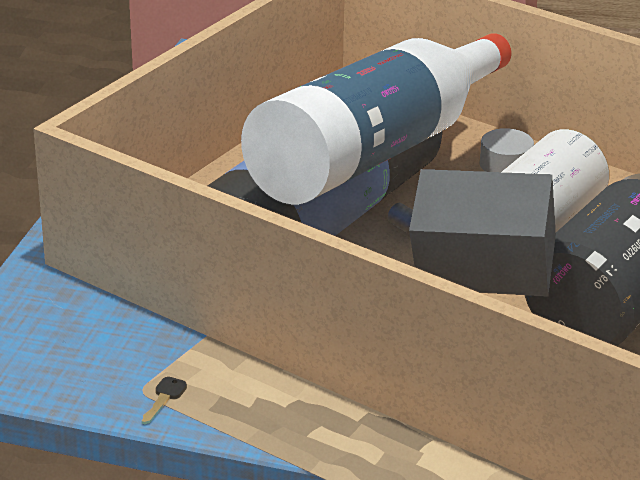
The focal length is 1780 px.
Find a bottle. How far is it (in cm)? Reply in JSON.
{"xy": [362, 115], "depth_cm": 126.2}
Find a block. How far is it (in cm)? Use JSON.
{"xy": [485, 230], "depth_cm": 118.8}
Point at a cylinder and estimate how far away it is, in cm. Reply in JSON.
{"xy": [503, 148], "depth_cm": 148.4}
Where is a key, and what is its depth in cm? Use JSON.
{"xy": [165, 393], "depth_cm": 123.9}
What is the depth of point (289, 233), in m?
1.20
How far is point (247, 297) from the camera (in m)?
1.26
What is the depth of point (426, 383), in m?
1.19
